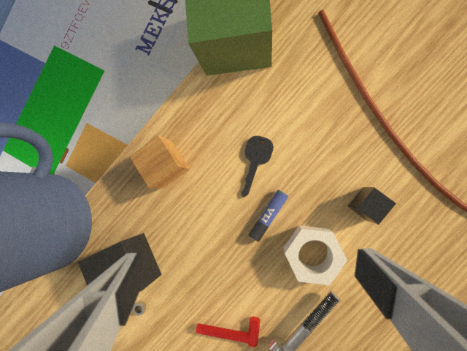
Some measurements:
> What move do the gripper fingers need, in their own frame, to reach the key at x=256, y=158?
0.018 m right, 0.014 m up, 0.132 m forward
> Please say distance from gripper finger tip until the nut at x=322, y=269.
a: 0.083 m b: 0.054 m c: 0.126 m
c
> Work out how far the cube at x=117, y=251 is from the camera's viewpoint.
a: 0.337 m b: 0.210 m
b
